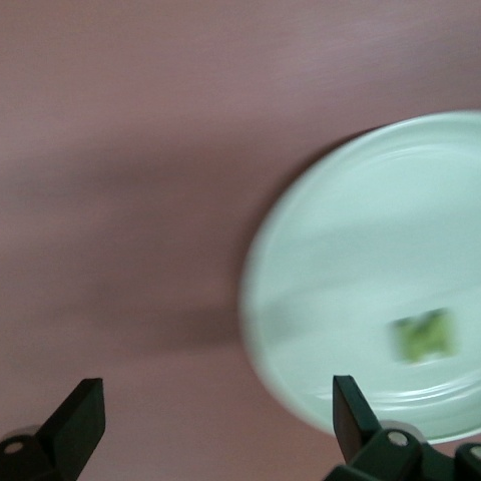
(1) From this photo, how wide is the green letter at (425, 337)? Tell me briefly.
Solution: I'd estimate 36 millimetres.
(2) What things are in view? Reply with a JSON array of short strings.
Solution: ["pale plate", "small green object", "pinkish-brown surface", "black gripper fingers"]
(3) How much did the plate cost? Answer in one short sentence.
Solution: I can't tell the plate's price from a photo.
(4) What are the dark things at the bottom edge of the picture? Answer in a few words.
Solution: Black gripper fingers
